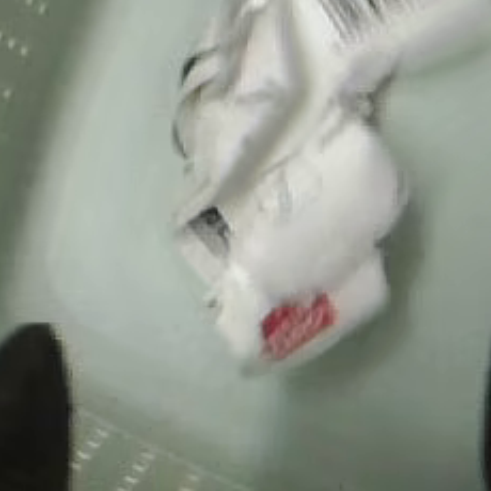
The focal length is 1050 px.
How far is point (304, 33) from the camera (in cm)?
21.4
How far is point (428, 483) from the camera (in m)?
0.21
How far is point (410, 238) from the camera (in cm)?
21.5
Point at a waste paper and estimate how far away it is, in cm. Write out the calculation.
Location: (299, 148)
Edge pixels: (178, 91), (399, 176)
Apparent size = √((399 − 178)² + (176 − 91)²) = 237 px
True size ≈ 4.7 cm
Depth = focal length × true size ÷ apparent size = 1050 × 4.7 ÷ 237 = 20.8 cm
